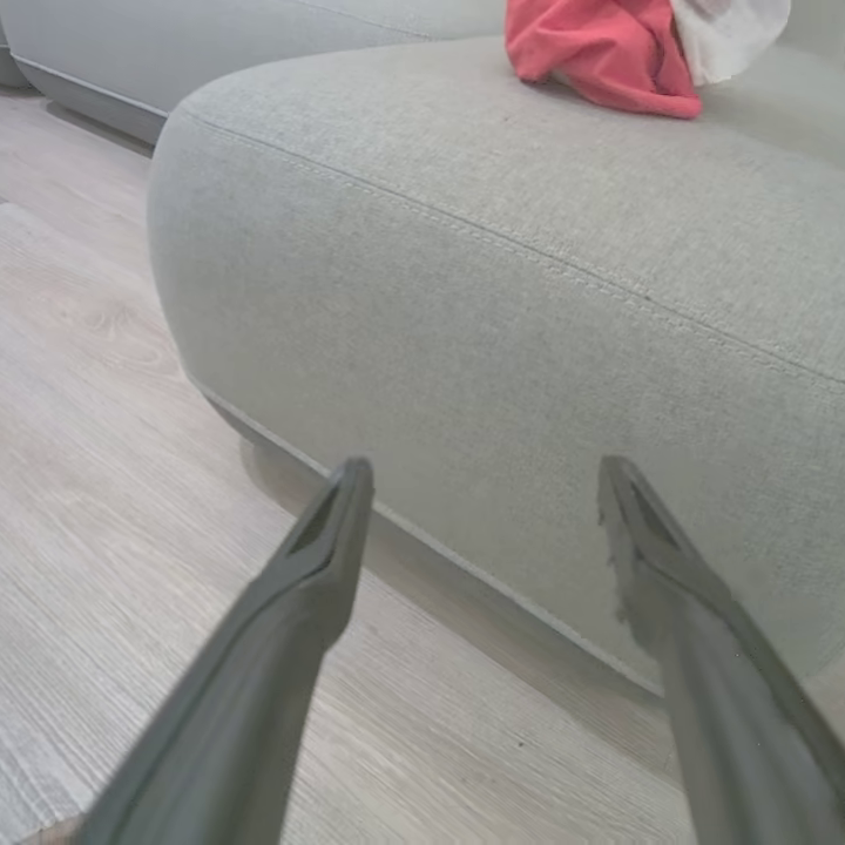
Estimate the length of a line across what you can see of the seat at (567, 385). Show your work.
True size ≈ 33.6 cm
Edges: (561, 634), (576, 100)
Size in pixels = √((576 - 561)² + (634 - 100)²) = 534 px
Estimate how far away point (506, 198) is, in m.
0.292
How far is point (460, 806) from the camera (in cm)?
38.9
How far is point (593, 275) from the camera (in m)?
0.268
